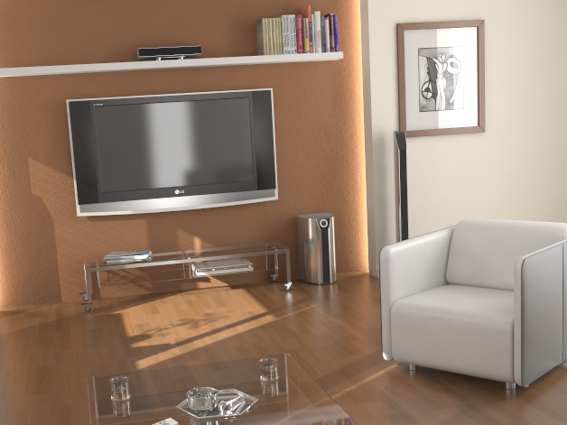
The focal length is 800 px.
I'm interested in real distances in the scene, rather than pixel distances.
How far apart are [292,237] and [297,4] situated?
6.10ft

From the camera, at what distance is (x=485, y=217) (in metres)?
6.77

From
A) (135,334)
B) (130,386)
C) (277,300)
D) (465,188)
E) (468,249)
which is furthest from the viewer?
(465,188)

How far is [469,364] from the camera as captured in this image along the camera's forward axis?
387cm

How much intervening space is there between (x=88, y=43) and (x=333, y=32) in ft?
6.20

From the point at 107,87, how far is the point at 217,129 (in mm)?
895

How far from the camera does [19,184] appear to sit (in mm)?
5989

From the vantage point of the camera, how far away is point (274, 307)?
18.7 ft

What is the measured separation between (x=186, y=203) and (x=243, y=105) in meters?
0.89

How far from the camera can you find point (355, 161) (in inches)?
263

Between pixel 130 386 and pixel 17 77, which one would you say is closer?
pixel 130 386

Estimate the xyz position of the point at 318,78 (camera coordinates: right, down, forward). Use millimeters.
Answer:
(275, -1071, 6528)

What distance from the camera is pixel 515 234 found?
4336mm

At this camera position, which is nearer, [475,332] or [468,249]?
[475,332]

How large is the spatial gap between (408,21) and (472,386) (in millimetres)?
3414

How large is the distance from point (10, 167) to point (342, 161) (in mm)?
2642

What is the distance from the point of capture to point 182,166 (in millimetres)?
6217

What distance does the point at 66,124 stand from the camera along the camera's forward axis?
238 inches

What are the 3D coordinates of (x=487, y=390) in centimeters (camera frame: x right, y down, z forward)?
(97, 85, 387)

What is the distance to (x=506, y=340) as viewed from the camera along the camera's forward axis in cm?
374

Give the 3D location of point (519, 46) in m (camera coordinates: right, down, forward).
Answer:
(1.90, -1.34, 6.69)

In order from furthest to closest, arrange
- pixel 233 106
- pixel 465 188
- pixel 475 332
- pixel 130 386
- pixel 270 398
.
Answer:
pixel 465 188
pixel 233 106
pixel 475 332
pixel 130 386
pixel 270 398

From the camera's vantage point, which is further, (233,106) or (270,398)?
(233,106)
